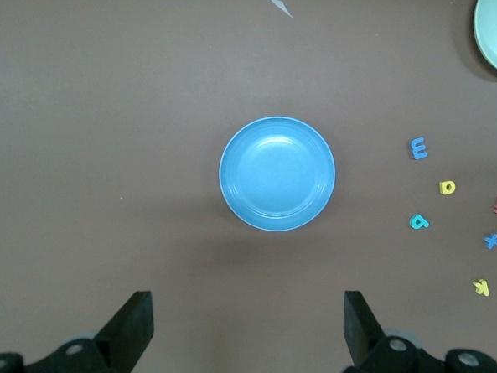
Question: Project the fingertip-to-blue plate at (277, 163) vector onto the approach axis: how long is it?
Answer: 413 millimeters

Question: Say whether the arm needs to shift left or right to align with the blue plate at (277, 163).
Answer: right

Question: wrist camera: gripper needs up or down to point at the blue plate at (277, 163)?
Answer: up

